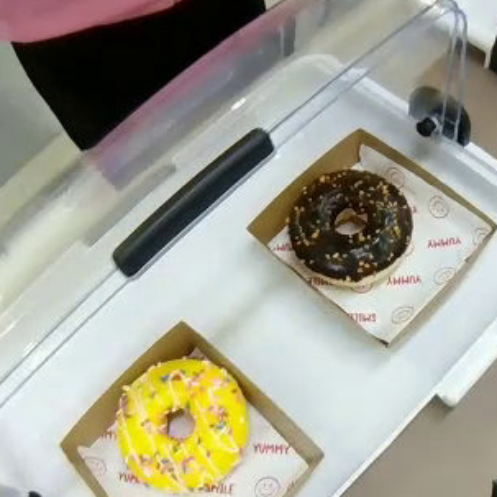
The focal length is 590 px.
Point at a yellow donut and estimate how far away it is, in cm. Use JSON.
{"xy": [168, 463], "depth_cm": 38.1}
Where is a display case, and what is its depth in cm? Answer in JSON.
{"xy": [138, 246], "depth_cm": 25.7}
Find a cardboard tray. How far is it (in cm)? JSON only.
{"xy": [182, 340], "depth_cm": 42.4}
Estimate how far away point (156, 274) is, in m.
0.468
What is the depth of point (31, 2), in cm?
52.7
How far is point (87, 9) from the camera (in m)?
0.568
